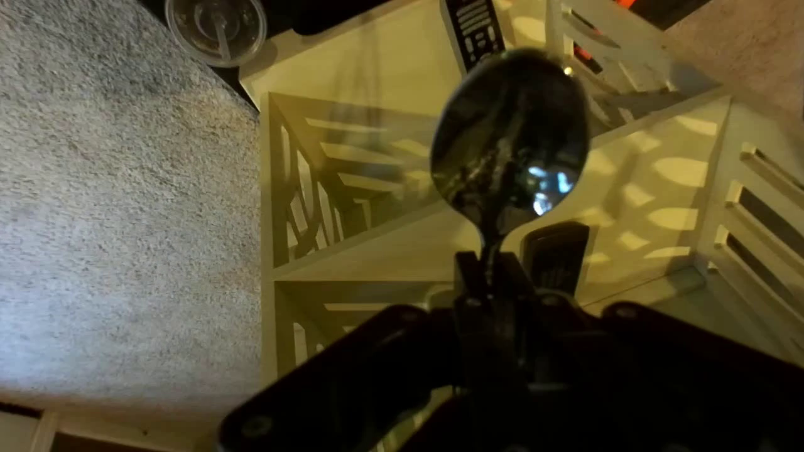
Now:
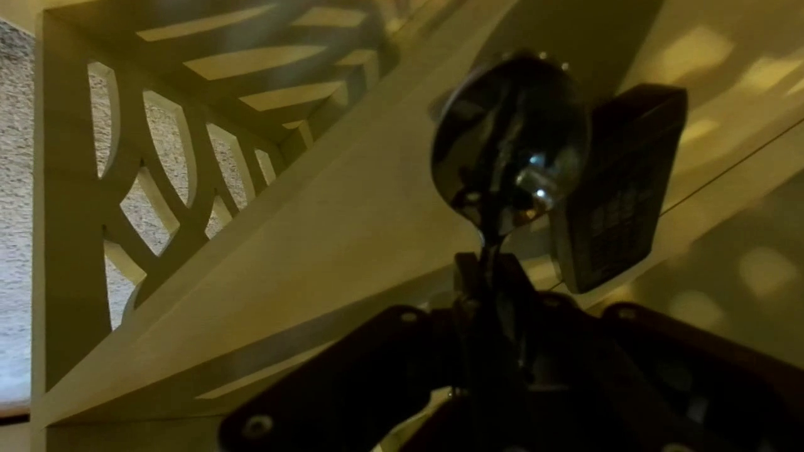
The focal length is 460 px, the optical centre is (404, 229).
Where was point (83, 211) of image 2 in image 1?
[279, 199]
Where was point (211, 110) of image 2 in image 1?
[319, 174]
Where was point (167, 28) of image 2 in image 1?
[322, 121]
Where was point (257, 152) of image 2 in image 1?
[335, 210]
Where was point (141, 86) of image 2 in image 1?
[296, 147]
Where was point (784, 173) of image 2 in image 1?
[643, 302]
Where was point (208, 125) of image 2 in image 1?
[317, 182]
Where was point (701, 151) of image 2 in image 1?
[601, 270]
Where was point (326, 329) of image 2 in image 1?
[399, 292]
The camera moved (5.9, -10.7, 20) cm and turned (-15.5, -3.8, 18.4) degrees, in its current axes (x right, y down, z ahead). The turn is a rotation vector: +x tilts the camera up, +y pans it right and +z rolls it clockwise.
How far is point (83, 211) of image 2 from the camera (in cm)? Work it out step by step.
Same point in image 1: (279, 199)
Lens distortion: small
Without the rotation = (279, 199) rotated by (15.5, 3.8, -18.4) degrees = (283, 111)
Disparity in x = 283 - 83 = 200 px
Pixels from centre = 283 - 404 = -121 px
Depth = (focal length × move right - pixels from centre × move ahead) / disparity = (460 × 5.9 - (-121) × 20) / 200 = (2714 - (-2420)) / 200 = 5134 / 200 = 25.7 cm
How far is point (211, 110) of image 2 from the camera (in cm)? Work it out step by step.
Same point in image 1: (319, 174)
Lens distortion: small
Without the rotation = (319, 174) rotated by (15.5, 3.8, -18.4) degrees = (311, 71)
Disparity in x = 311 - 211 = 100 px
Pixels from centre = 311 - 404 = -93 px
Depth = (focal length × move right - pixels from centre × move ahead) / disparity = (460 × 5.9 - (-93) × 20) / 100 = (2714 - (-1860)) / 100 = 4574 / 100 = 45.7 cm
